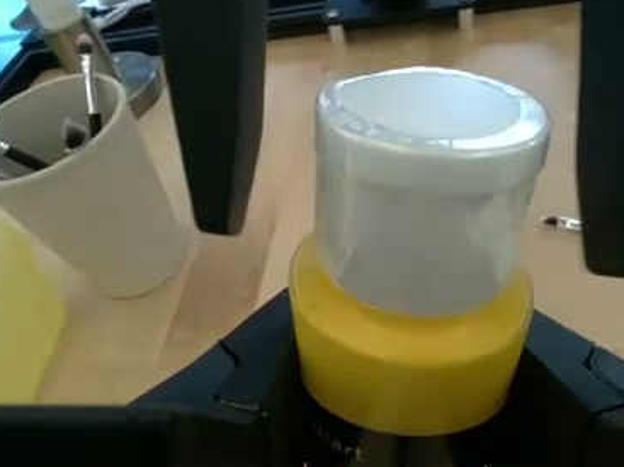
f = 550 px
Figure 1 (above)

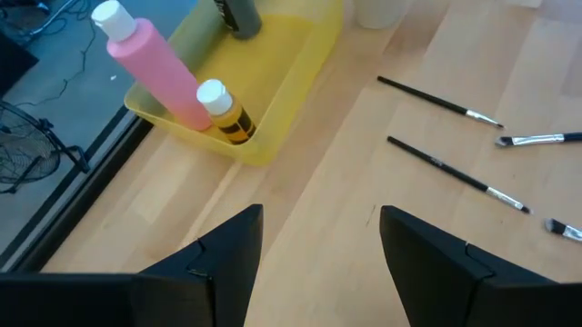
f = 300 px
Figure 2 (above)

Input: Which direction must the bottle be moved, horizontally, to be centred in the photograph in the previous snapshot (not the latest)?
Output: left
